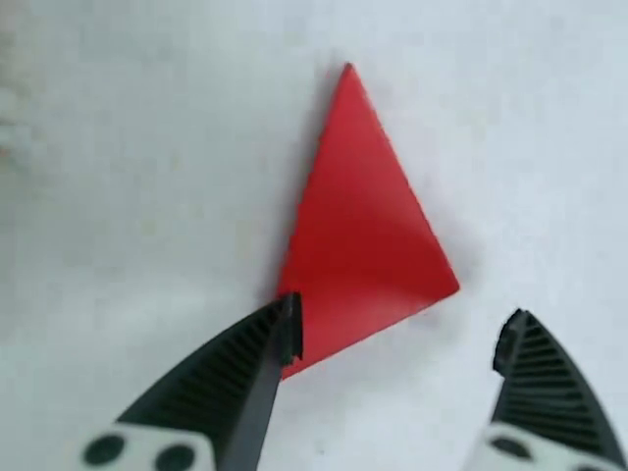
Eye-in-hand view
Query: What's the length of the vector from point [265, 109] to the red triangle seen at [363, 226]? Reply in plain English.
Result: Close to 4.1 cm.
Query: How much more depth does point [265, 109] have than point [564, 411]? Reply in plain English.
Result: Roughly 3.2 cm farther from the camera.
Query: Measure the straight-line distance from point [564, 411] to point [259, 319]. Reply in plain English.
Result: They're about 6.9 cm apart.
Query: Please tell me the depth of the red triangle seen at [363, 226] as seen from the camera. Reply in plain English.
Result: About 12.3 cm.
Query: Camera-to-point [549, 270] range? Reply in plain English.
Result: Around 13.3 cm.
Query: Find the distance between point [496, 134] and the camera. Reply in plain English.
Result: Estimated at 12.1 cm.
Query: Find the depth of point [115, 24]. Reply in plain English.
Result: 10.8 cm or so.
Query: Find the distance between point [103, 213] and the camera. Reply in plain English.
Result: Point [103, 213] sits about 12.2 cm away.
